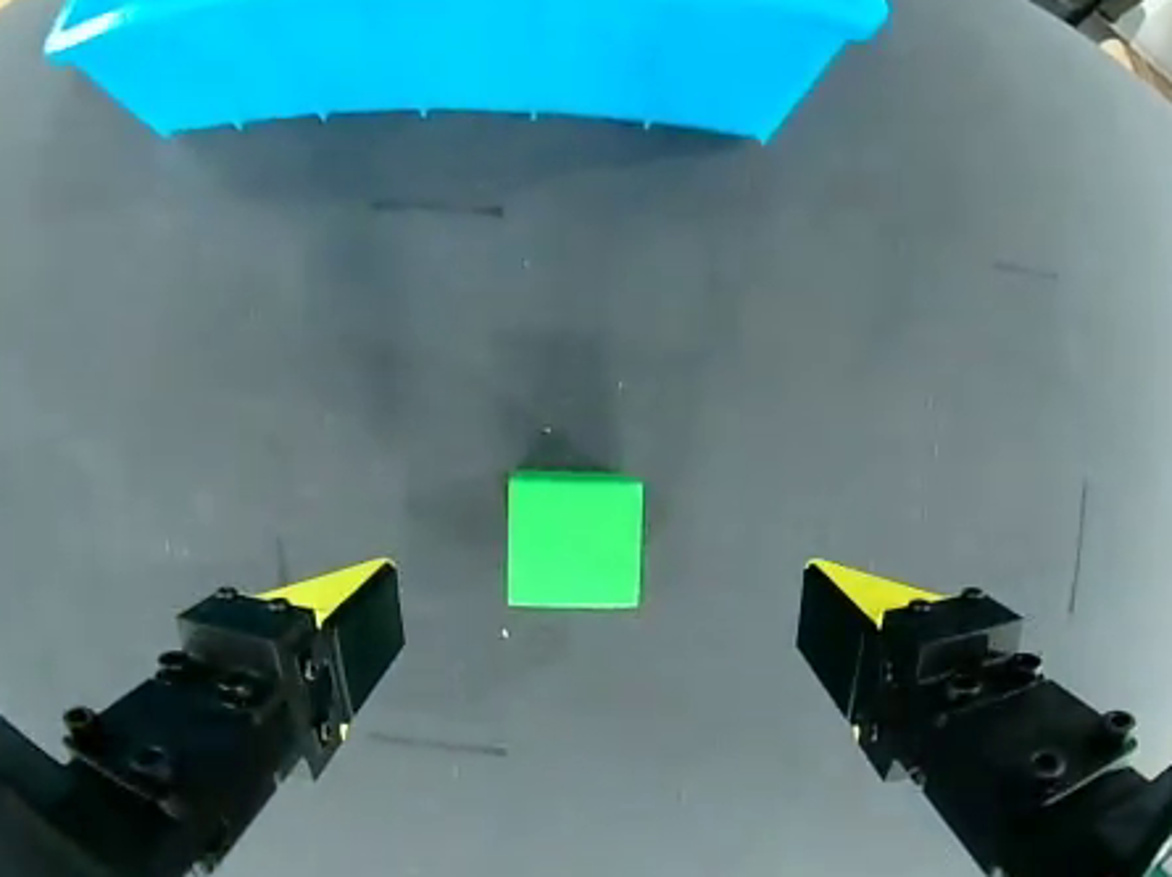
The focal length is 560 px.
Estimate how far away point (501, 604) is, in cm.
13.7
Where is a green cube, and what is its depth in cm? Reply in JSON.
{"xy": [572, 541], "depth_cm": 11.4}
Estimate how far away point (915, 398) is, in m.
0.158
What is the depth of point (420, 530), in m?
0.137
